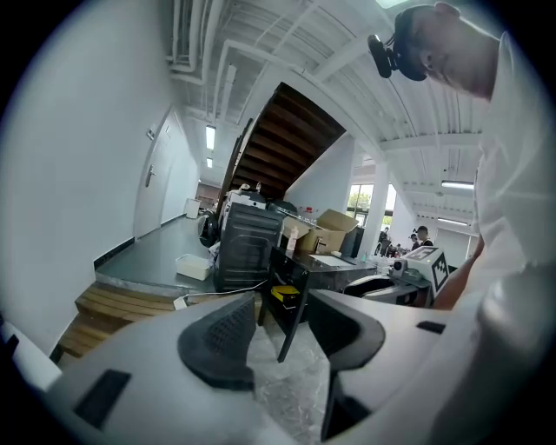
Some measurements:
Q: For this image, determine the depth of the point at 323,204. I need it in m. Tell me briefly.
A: 2.06m.
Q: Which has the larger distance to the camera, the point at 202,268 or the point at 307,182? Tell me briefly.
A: Looks like the point at 307,182.
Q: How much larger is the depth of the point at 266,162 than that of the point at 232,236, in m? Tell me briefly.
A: By about 1.25m.
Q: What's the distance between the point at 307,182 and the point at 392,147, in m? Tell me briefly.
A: About 1.63m, straight-line.
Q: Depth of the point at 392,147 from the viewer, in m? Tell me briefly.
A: Maybe 1.57m.
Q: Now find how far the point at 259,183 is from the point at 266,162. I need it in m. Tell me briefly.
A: Best guess: 0.56m.
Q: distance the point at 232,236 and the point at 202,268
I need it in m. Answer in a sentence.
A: It's about 0.50m.
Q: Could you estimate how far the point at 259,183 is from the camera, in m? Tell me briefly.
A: Depth: 2.06m.
